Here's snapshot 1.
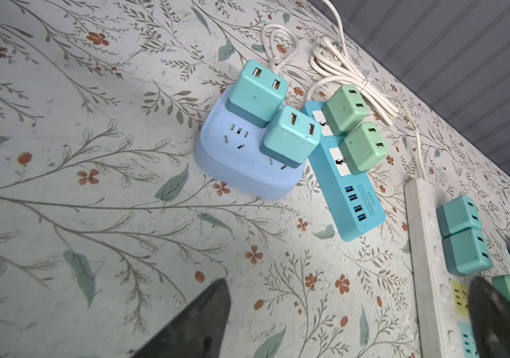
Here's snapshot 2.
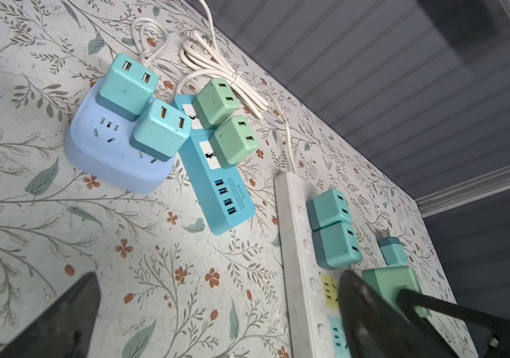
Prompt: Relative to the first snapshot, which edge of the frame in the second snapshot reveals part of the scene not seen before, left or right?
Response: Right.

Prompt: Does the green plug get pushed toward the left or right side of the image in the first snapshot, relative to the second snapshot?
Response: Right.

